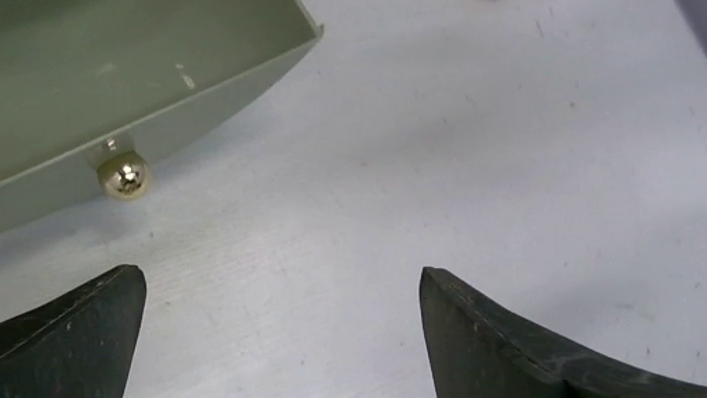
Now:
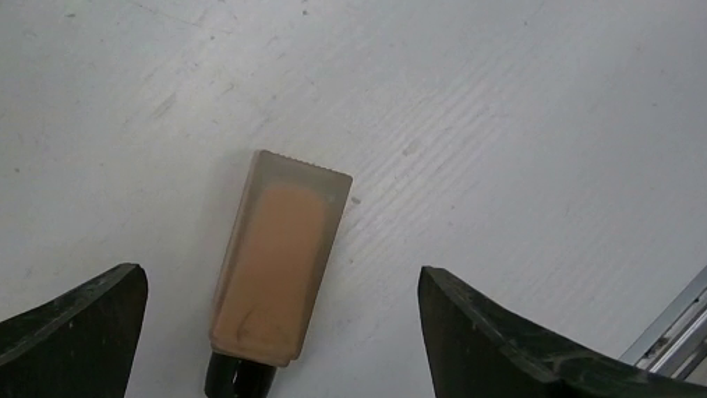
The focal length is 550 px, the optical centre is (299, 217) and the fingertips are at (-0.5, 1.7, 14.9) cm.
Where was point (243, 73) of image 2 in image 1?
[250, 383]
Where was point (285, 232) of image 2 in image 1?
out of view
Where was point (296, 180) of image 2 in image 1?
out of view
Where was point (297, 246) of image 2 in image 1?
out of view
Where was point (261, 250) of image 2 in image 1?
out of view
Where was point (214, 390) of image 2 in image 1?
out of view
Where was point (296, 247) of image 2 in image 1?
out of view
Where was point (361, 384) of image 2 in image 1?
out of view
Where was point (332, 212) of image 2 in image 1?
out of view
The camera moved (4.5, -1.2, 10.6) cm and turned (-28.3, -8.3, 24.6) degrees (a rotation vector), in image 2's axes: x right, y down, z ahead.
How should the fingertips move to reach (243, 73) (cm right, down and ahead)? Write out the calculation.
Match in image 1: (250, 383)
Lens distortion: small
With the camera's turn undone = (250, 383) rotated by (28.3, 8.3, -24.6) degrees = (343, 101)
Shift in x = 343 - 243 = 100 px
Pixels from centre = 343 - 299 = 44 px
Depth = (focal length * move right - pixels from centre * move ahead) / shift = (550 * 4.5 - 44 * 10.6) / 100 = (2475 - 466.4) / 100 = 2008.6 / 100 = 20.1 cm
Right of the camera = (x - centre x) * depth / focal length = (243 - 299) * 20.1 / 550 = -2.0 cm
Down from the camera = (y - centre y) * depth / focal length = (73 - 217) * 20.1 / 550 = -5.3 cm
From the fingertips = (right, down, depth) - fingertips = (-2.0, -5.3, 20.1) - (-0.5, 1.7, 14.9) = (-1.5, -7.0, 5.2) cm
Is that point where the fingertips would close? no
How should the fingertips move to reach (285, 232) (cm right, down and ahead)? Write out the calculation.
Match in image 1: out of view, so can't triangulate
Estimated depth ≈ 17.6 cm
Right of the camera = (x - centre x) * depth / focal length = (285 - 299) * 17.6 / 550 = -0.4 cm
Down from the camera = (y - centre y) * depth / focal length = (232 - 217) * 17.6 / 550 = 0.5 cm
From the fingertips = (right, down, depth) - fingertips = (-0.4, 0.5, 17.6) - (-0.5, 1.7, 14.9) = (0.1, -1.2, 2.7) cm
Is that point where the fingertips would close? no
